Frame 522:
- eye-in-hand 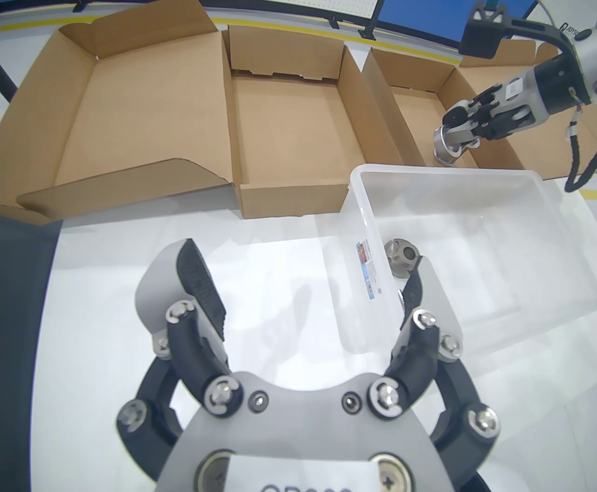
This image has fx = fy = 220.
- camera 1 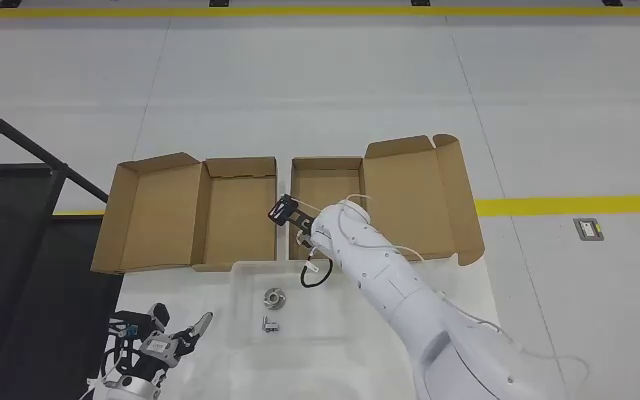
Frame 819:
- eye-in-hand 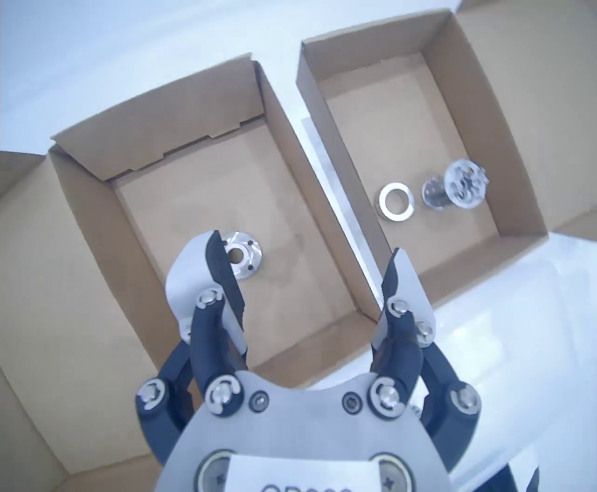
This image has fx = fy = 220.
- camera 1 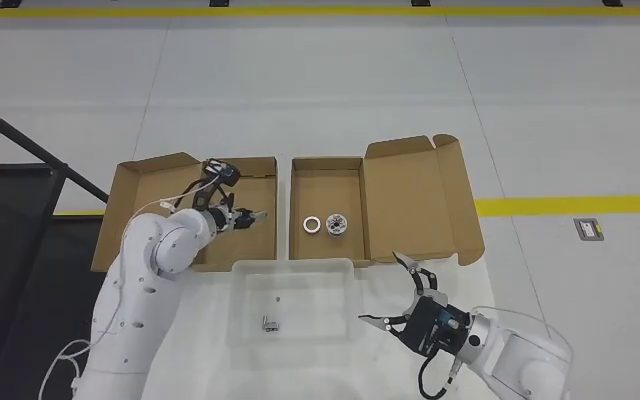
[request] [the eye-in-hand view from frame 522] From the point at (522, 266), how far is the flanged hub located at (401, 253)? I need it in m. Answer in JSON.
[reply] {"answer_m": 0.216}
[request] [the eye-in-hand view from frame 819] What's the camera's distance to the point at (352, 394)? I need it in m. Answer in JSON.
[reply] {"answer_m": 0.064}
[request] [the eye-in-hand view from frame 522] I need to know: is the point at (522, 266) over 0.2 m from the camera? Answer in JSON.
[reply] {"answer": true}
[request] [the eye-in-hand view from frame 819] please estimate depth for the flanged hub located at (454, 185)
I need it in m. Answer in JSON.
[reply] {"answer_m": 0.256}
